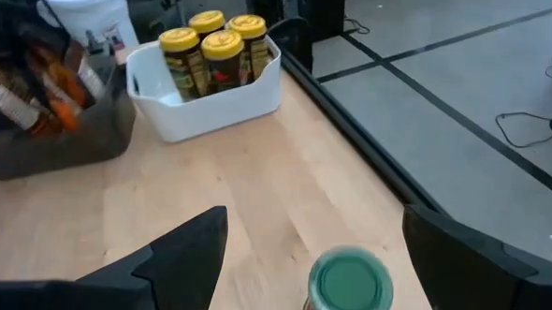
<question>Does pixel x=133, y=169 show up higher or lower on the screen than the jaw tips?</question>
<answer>higher</answer>
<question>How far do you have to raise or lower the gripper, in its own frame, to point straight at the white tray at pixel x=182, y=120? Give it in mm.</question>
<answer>down: 27 millimeters</answer>
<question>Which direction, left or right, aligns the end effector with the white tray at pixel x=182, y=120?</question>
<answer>left</answer>
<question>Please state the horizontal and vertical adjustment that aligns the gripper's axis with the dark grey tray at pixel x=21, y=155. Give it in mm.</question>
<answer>left: 333 millimeters, down: 61 millimeters</answer>
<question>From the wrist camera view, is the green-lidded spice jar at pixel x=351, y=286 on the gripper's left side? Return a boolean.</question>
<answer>false</answer>
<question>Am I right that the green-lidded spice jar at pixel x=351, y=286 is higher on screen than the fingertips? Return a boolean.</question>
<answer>false</answer>
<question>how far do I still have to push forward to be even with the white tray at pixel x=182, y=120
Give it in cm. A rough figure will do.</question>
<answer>approximately 29 centimeters</answer>
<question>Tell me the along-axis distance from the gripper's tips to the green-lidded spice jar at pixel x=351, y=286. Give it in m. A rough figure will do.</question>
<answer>approximately 0.03 meters</answer>
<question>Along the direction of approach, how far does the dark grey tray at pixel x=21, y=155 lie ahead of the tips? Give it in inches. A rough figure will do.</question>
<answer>approximately 10 inches</answer>
